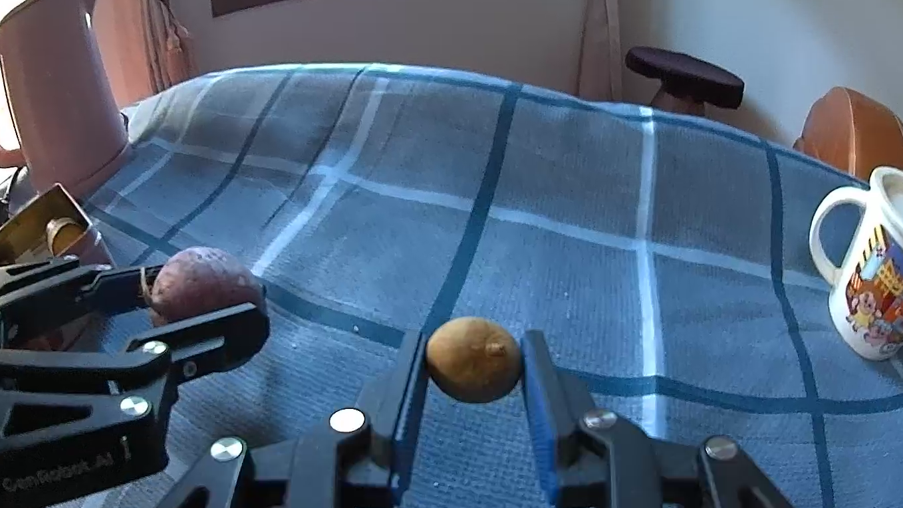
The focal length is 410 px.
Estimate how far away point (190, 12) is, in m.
0.766
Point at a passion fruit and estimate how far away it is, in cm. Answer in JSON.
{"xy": [207, 284], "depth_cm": 12.3}
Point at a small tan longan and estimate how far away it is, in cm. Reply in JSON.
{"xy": [474, 367], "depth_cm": 10.3}
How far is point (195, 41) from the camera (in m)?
0.823
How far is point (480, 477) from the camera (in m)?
0.132
